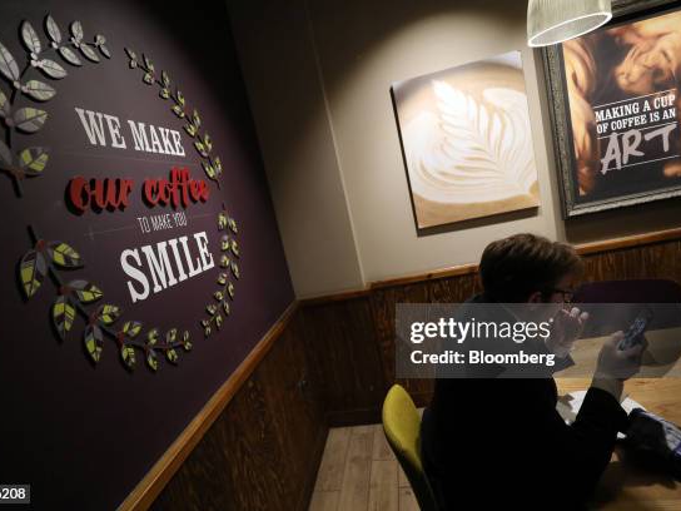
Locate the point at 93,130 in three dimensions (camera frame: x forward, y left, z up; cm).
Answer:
(99, 65, 33)

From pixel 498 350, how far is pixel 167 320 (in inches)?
37.1

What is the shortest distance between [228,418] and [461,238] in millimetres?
1730

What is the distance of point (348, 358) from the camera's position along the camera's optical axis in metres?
2.58

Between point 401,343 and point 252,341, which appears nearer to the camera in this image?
point 252,341

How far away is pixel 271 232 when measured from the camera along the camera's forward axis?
2316 mm

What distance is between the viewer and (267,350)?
5.96 feet

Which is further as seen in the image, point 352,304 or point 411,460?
point 352,304

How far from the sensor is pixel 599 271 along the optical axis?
2.33 meters

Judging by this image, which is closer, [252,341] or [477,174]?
[252,341]

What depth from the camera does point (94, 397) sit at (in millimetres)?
845

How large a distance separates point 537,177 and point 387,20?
1277mm

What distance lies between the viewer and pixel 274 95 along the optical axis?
2.33 metres

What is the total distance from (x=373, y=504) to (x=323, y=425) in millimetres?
689

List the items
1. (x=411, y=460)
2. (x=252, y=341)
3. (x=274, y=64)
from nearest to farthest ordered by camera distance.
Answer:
(x=411, y=460) → (x=252, y=341) → (x=274, y=64)

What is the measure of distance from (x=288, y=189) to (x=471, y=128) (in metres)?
1.15

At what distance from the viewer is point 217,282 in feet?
4.88

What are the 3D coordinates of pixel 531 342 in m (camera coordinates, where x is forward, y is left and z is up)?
(1.01, -0.49, -0.23)

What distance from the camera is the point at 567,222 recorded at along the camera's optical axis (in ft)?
7.76

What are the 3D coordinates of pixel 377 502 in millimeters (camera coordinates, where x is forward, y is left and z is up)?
(1951, -185, -1255)

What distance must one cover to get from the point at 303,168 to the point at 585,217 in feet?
5.63

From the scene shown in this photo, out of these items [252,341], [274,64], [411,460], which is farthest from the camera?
[274,64]

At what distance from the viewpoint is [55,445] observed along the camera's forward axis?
74 centimetres
